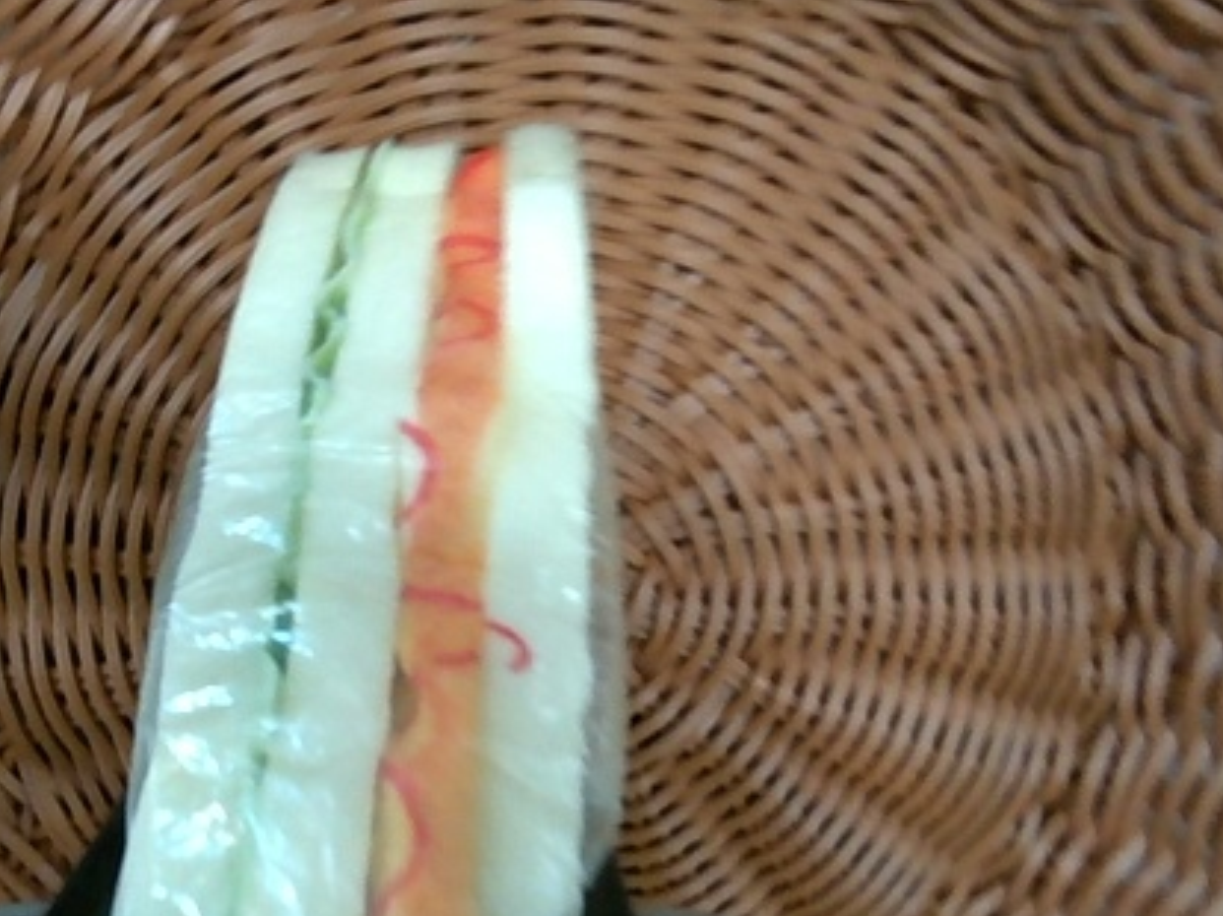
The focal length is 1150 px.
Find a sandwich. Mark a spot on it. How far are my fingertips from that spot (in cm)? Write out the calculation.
Where the fingertips would meet: pixel (366, 843), depth ≈ 16.3 cm
Sandwich: pixel (385, 731), depth ≈ 12.7 cm
Ahead = object depth - fingertip depth = 12.7 - 16.3 = -3.6 cm
Right of the fingertips ≈ 0.5 cm
Down from the fingertips ≈ -2.4 cm
Distance = √(ahead² + right² + down²) = √((-3.6)² + 0.5² + (-2.4)²) = 4.4 cm
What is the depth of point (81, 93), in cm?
19.2
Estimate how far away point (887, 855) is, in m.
0.219
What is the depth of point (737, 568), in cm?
20.8
